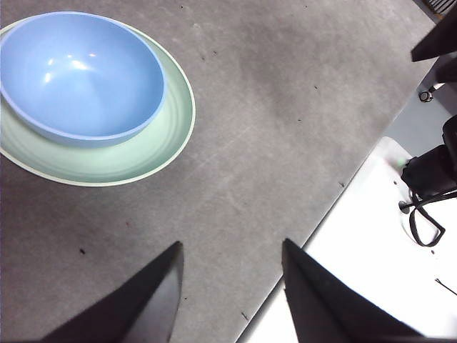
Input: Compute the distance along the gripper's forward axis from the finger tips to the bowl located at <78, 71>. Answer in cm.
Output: about 24.4 centimeters
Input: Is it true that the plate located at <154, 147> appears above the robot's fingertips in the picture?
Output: yes
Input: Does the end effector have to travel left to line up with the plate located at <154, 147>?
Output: yes
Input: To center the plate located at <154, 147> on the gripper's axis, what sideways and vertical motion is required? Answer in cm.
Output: 8.2 centimeters left, 2.2 centimeters down
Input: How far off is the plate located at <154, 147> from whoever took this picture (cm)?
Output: about 33.2 centimeters
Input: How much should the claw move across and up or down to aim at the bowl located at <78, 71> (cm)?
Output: 16.0 centimeters left, 5.0 centimeters up
